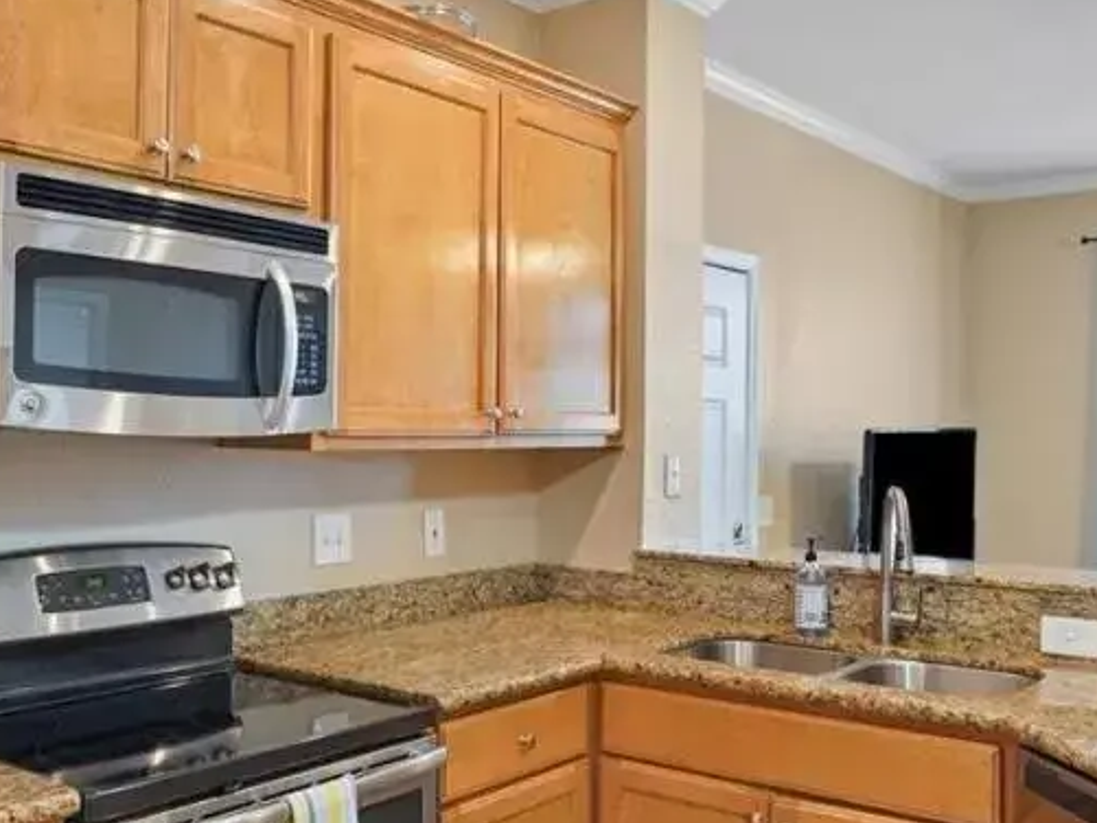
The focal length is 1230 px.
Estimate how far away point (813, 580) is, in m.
2.959
